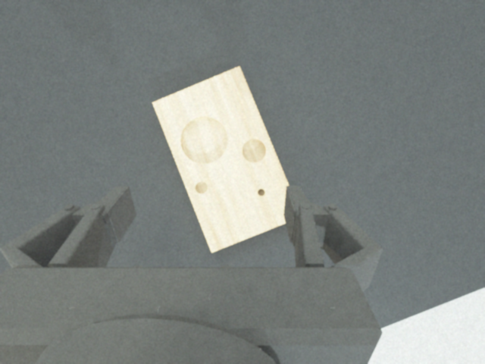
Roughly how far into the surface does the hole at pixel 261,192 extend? About 0.01 metres
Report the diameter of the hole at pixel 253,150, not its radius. About 0.02 metres
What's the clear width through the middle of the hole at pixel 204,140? About 0.05 metres
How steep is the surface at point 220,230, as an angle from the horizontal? About 0 degrees
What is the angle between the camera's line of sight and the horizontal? About 87 degrees
